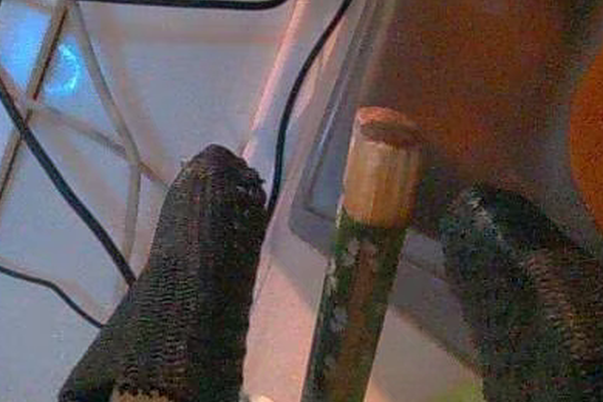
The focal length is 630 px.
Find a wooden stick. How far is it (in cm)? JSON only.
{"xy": [385, 147], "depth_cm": 8.6}
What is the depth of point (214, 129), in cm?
50.4
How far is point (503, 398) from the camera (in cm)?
8.0
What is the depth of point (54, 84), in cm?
46.4
